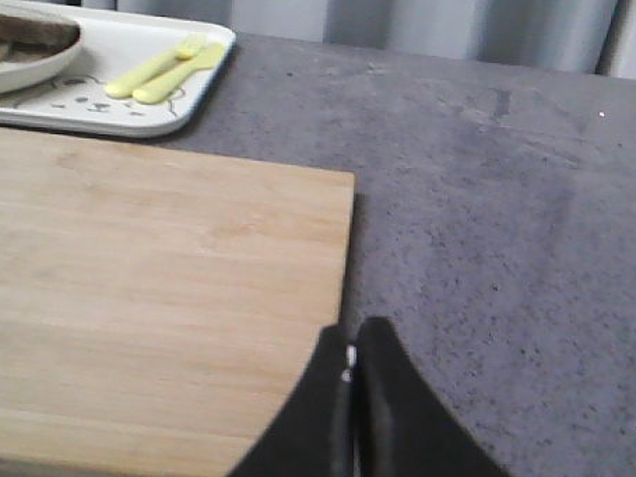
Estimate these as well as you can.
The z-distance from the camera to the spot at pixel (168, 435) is 0.254 m.
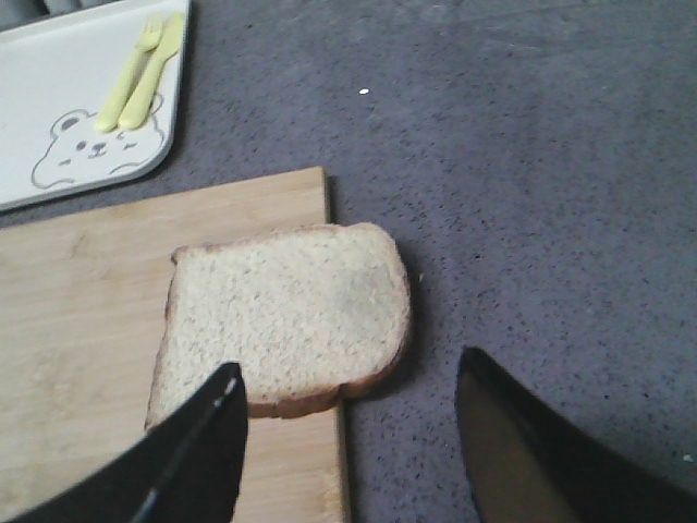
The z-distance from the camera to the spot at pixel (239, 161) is 0.412 m.
